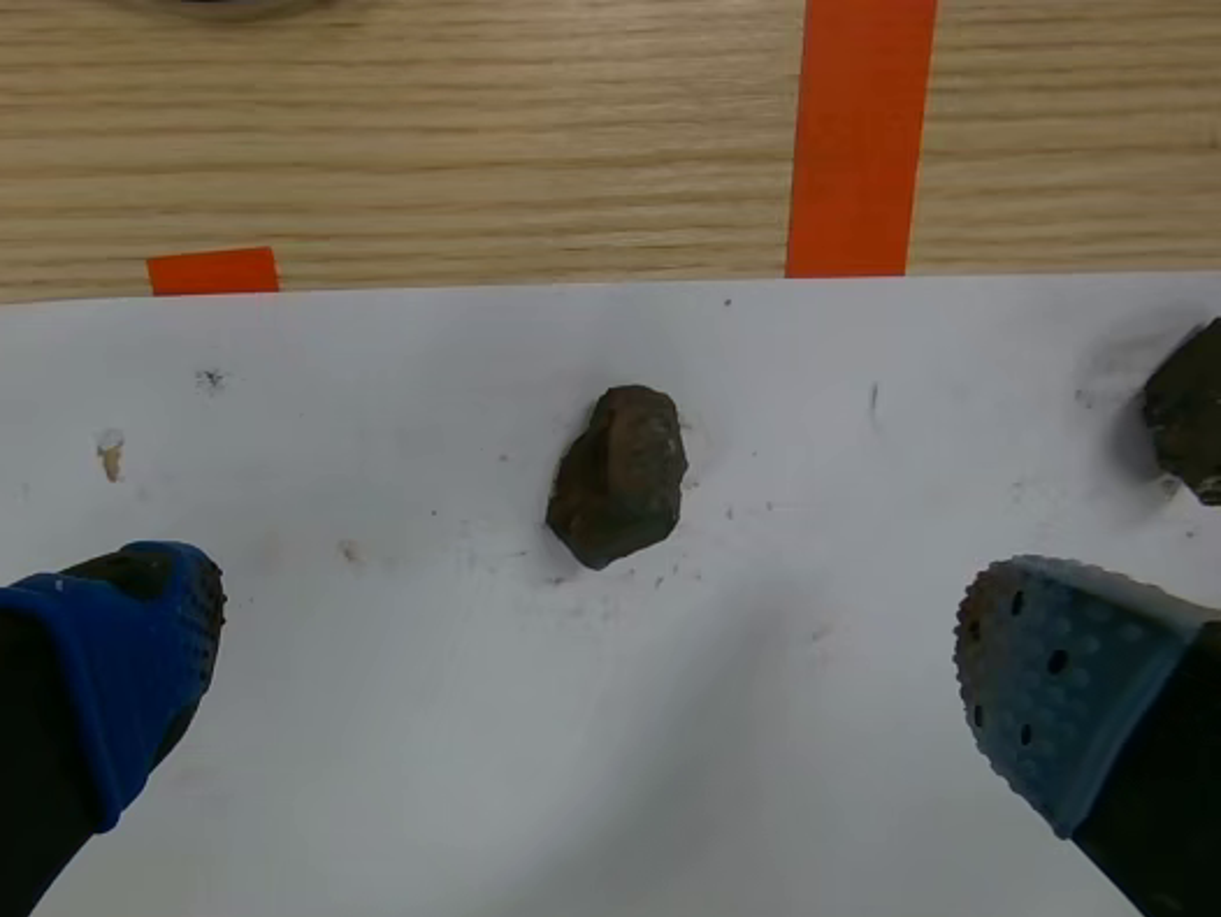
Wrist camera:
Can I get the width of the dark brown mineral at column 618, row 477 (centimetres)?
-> 2.1 centimetres
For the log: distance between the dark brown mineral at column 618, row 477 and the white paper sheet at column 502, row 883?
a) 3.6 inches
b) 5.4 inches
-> a
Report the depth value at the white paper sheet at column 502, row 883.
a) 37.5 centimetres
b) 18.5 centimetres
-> b
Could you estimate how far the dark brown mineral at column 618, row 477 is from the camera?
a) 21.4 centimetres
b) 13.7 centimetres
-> b
